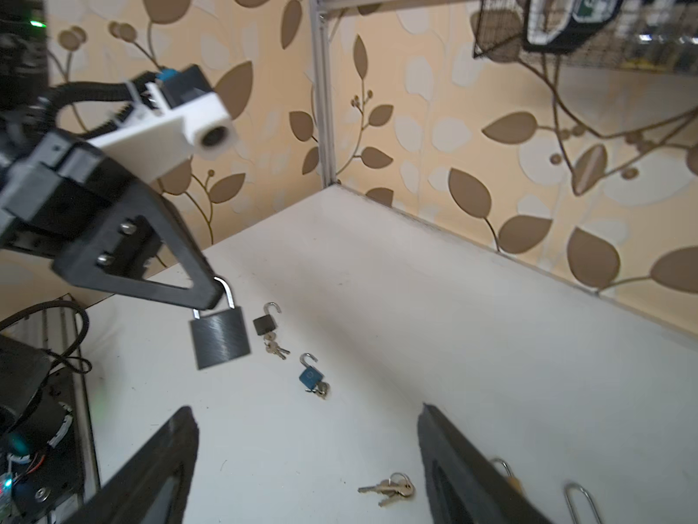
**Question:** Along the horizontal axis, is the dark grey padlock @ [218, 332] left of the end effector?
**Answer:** yes

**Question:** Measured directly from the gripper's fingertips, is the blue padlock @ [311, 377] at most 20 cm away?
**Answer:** no

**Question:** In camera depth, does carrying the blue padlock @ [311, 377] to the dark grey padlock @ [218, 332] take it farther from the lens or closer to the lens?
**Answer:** closer

